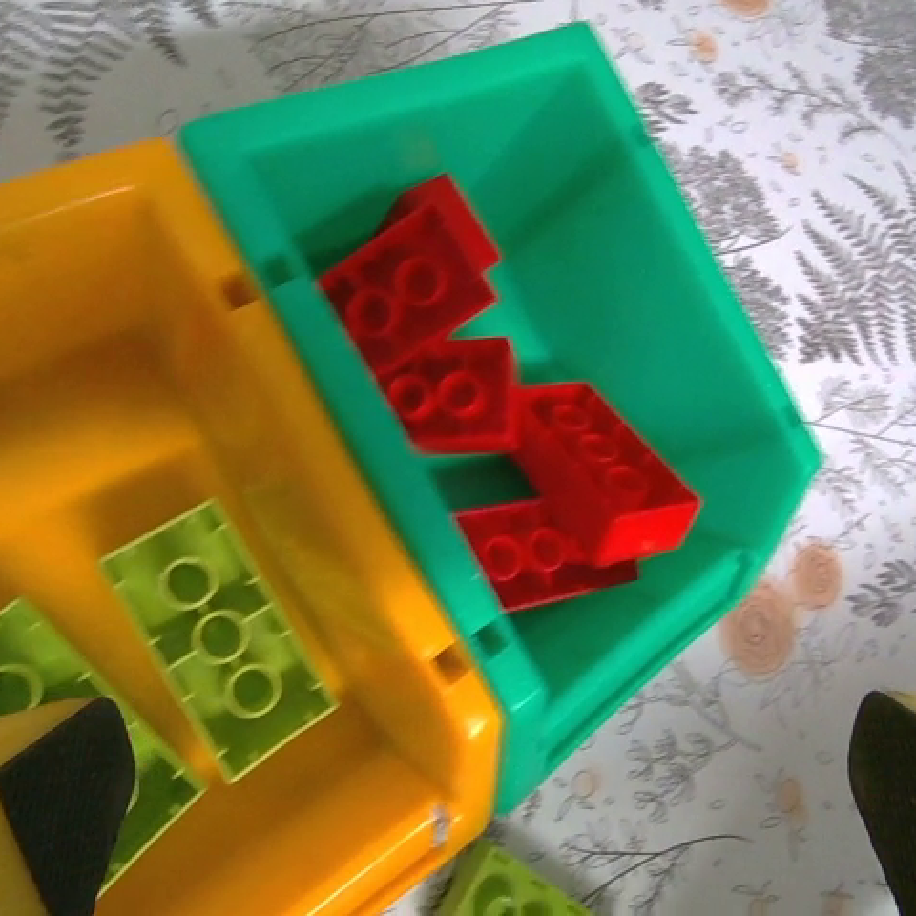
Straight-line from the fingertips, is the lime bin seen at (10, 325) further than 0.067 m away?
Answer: yes
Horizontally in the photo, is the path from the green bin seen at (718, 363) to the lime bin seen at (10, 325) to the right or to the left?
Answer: left
